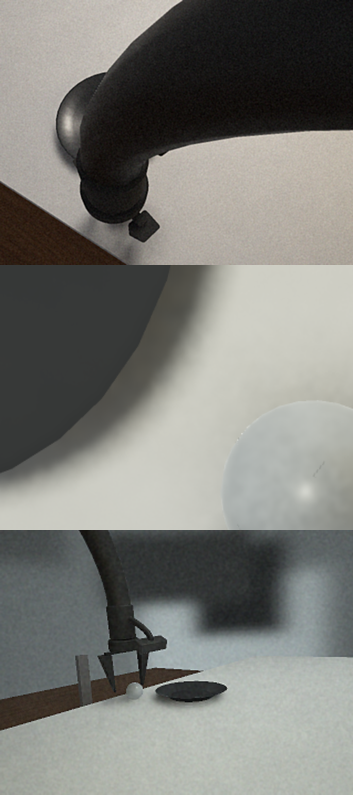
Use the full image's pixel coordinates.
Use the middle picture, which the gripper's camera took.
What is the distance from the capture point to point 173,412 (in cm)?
14.4

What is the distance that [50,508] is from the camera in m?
0.17

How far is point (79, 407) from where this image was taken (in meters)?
0.12

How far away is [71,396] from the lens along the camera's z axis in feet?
0.41

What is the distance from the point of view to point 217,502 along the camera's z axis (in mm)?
154

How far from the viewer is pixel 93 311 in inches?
4.67

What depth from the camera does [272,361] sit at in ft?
0.44
